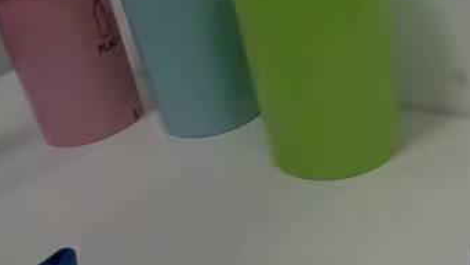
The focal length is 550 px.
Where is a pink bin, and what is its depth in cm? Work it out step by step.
Location: (66, 47)
Opposite edges: (16, 71), (122, 41)
Size in the image = √((122 − 16)² + (71 − 41)²) = 110 px
Real size ≈ 13.9 cm
Depth = focal length × real size ÷ size in the image = 550 × 13.9 ÷ 110 = 69.5 cm
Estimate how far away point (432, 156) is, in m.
0.548
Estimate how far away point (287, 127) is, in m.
0.529
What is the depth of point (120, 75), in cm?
73.4
